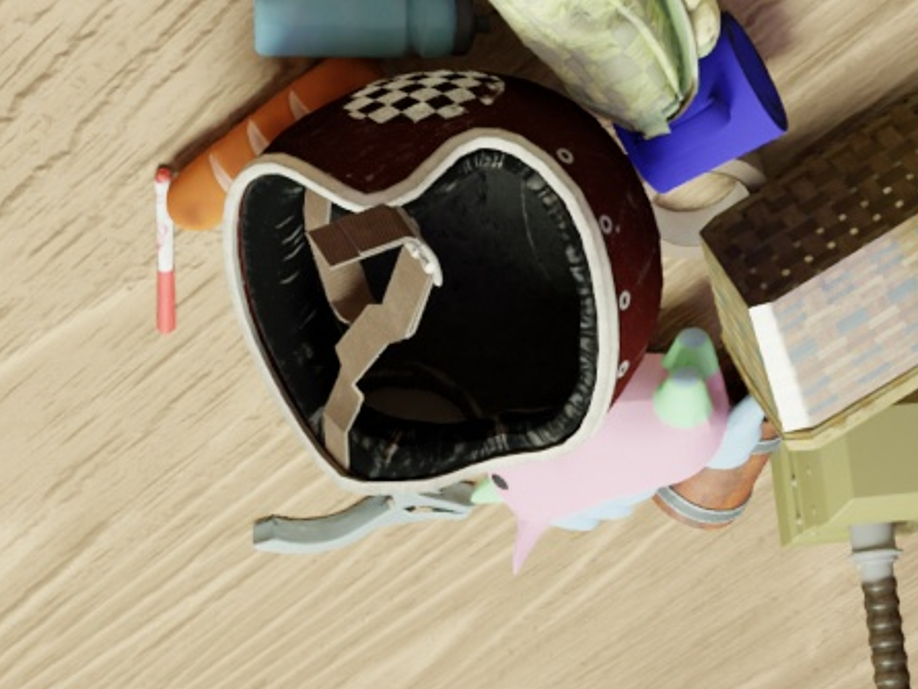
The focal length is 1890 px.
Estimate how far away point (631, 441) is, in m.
1.240
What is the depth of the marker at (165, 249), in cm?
117.7
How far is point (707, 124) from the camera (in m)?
1.065
